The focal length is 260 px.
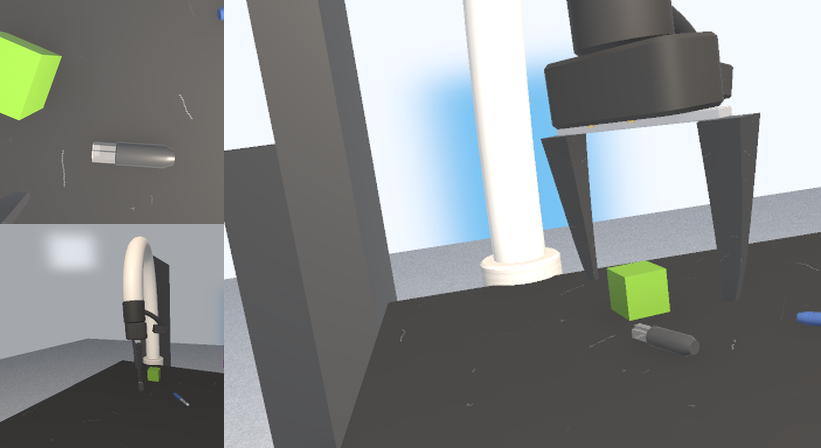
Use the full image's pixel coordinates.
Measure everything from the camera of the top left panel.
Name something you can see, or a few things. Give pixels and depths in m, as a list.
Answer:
- cube [5, 73]: 0.133 m
- plug [133, 154]: 0.159 m

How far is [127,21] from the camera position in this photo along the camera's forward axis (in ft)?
0.516

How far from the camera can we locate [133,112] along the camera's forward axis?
0.168 meters

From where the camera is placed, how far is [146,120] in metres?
0.168

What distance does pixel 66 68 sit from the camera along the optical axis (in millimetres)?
166

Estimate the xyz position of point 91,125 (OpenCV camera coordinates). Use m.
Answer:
(-0.014, 0.009, 0.172)

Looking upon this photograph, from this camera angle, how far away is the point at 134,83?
0.539 feet

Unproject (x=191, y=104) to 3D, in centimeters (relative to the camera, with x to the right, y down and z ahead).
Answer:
(5.1, -0.4, 16.4)

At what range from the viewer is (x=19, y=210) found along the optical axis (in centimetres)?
12.3

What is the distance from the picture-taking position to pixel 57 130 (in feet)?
0.573

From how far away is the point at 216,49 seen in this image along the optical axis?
6.14 inches

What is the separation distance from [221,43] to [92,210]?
142 millimetres

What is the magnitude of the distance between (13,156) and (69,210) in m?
0.054

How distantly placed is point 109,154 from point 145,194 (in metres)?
0.043
